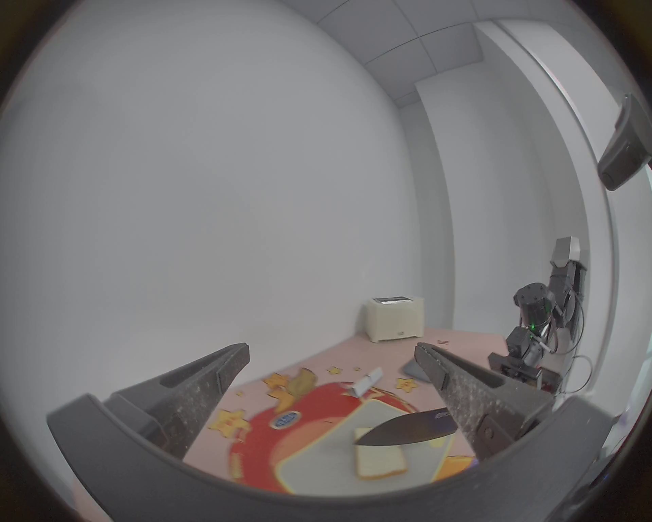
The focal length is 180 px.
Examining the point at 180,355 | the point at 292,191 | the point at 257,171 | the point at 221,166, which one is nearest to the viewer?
the point at 180,355

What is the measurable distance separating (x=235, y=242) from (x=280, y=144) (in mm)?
281

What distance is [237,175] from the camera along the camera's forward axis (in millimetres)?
340

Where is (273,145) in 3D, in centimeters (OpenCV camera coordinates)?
(-14.0, -29.6, 39.1)

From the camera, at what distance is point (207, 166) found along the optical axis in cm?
28.6

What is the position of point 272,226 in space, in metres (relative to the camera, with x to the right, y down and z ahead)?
(-0.145, -0.090, 0.438)

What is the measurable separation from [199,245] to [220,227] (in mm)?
58

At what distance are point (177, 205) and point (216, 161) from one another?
0.392ft

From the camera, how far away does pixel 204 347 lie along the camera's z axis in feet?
1.061

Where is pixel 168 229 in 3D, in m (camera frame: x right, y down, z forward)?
(-0.297, -0.059, 0.257)

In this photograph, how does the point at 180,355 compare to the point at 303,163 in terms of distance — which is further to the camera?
the point at 303,163

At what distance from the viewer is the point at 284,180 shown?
1.434 ft

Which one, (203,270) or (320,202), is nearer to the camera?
(203,270)

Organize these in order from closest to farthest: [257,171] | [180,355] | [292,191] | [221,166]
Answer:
1. [180,355]
2. [221,166]
3. [257,171]
4. [292,191]

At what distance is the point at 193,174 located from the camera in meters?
0.271

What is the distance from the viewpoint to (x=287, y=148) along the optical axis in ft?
1.391

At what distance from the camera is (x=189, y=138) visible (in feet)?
0.793

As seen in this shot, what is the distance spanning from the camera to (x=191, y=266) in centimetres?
30.2

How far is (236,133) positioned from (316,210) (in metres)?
0.316

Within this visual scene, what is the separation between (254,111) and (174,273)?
0.403 meters

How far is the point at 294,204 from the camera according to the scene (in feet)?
1.571

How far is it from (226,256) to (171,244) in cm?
11.7

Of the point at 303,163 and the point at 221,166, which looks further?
the point at 303,163
